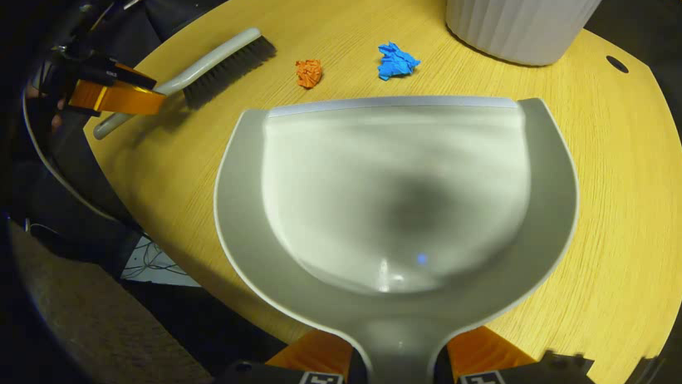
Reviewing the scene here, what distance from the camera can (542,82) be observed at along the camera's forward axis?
0.23 metres

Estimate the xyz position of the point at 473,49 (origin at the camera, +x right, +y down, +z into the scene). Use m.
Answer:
(0.161, -0.214, 0.267)

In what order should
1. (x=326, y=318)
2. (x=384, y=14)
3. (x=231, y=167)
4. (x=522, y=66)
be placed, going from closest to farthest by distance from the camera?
(x=326, y=318), (x=231, y=167), (x=522, y=66), (x=384, y=14)

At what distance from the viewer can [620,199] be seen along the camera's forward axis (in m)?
0.15

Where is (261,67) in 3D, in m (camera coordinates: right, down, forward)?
(-0.118, -0.187, 0.315)

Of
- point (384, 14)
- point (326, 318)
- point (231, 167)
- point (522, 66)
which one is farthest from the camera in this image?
point (384, 14)

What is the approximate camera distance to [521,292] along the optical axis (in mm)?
90

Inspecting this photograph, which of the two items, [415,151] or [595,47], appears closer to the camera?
[415,151]

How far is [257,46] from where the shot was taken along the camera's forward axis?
0.948 ft

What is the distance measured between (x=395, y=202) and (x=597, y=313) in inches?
8.45

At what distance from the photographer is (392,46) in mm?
244

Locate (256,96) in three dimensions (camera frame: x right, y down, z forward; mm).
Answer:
(-106, -126, 289)

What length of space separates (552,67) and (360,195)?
33.5cm

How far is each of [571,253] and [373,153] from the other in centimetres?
18.8

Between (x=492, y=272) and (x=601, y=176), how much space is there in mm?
192

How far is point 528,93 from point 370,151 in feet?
0.71

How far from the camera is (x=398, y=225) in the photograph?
0.15 meters

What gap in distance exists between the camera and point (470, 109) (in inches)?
5.96

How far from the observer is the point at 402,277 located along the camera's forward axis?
143 millimetres

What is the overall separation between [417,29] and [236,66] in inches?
10.00

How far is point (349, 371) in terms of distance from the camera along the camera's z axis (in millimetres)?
80

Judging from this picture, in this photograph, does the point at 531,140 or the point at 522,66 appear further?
the point at 522,66

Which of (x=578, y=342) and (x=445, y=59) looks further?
(x=445, y=59)
